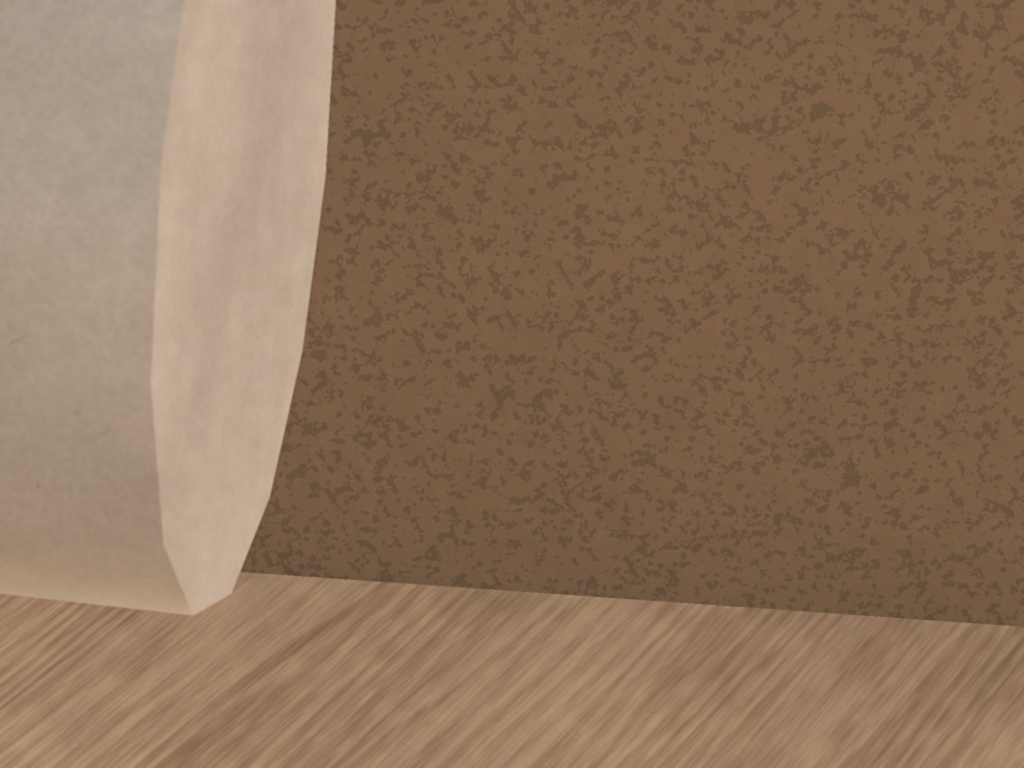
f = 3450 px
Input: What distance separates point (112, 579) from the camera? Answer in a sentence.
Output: That's 39.0 centimetres.
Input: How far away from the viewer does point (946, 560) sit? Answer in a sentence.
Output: I'd estimate 80.6 centimetres.
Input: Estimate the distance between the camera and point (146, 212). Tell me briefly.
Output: Somewhere near 35.6 centimetres.
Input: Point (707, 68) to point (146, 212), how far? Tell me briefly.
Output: Just about 40.6 centimetres.
